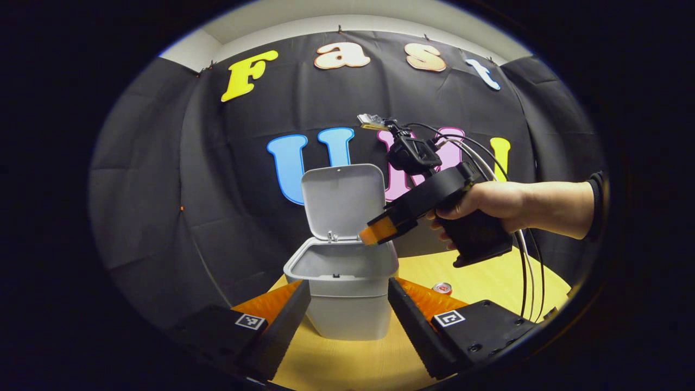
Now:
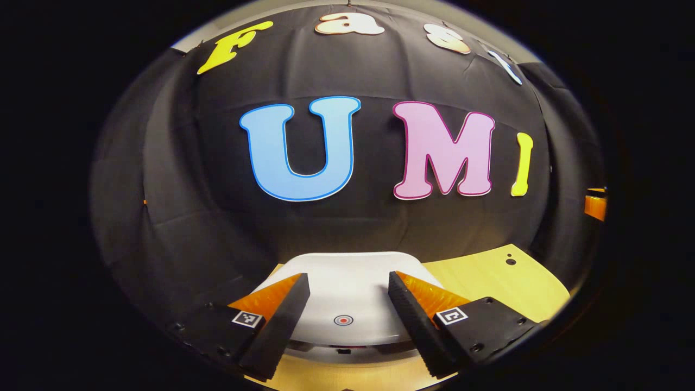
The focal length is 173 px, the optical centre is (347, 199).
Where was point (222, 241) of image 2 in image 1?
[249, 241]
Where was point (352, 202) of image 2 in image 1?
hidden
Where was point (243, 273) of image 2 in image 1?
[265, 268]
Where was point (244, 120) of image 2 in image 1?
[270, 146]
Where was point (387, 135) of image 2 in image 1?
[375, 153]
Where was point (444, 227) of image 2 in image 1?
[429, 224]
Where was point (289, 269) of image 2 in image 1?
[309, 242]
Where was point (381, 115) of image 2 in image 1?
[370, 138]
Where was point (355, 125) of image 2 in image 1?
[351, 149]
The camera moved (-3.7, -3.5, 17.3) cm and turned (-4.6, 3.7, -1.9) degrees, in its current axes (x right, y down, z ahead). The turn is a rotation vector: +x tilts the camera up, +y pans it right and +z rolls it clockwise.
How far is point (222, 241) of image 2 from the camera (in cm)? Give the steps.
In image 1: (249, 241)
Lens distortion: too large to triangulate
Depth by eye ≈ 53.5 cm
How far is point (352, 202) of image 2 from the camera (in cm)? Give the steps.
In image 1: hidden, so can't triangulate
Depth by eye ≈ 48.1 cm
